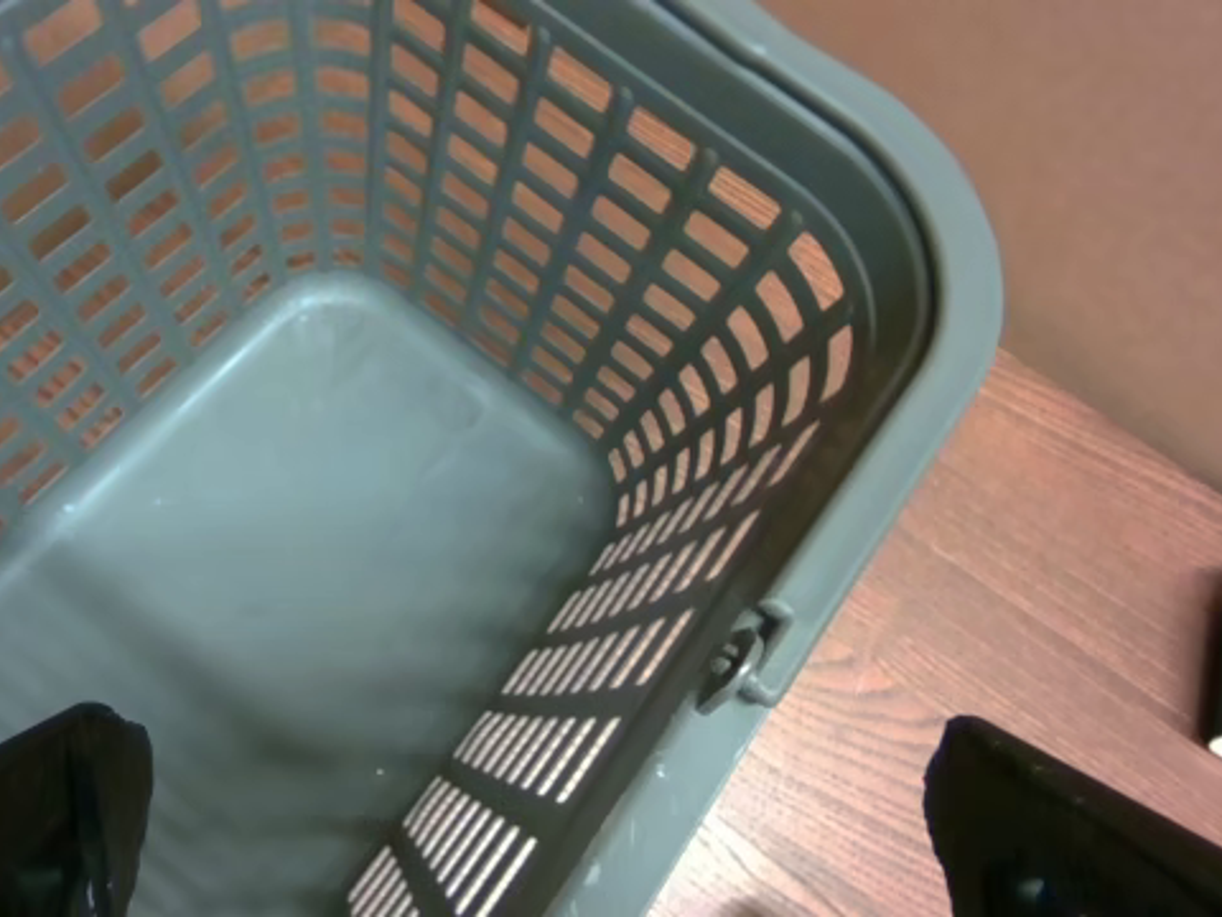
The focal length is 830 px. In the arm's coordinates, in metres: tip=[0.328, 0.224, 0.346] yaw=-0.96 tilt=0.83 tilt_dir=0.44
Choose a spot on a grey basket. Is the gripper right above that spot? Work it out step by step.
Grey basket: pixel (138, 472)
Going straight down, the gripper lands at: (405, 766)
Offset right in the image ≈ -0.144 m
Offset up in the image ≈ 0.141 m
Image right, in the arm's axes = (cos(yaw), sin(yaw)) = (cos(-0.96), sin(-0.96)) = (0.574, -0.819)
Image up, in the arm's axes = (-sin(yaw), cos(yaw)) = (0.819, 0.574)
Move = offset right × image right + offset up × image up = -0.144 × (0.574, -0.819) + 0.141 × (0.819, 0.574) = (0.033, 0.199) m
Target = tip + move = (0.328, 0.224) + (0.033, 0.199) = (0.361, 0.423) m
Distance to move = √(0.033² + 0.199²) = 0.202 m
Lined up (within 0.02 m)? 0.202 ≥ 0.02, so no
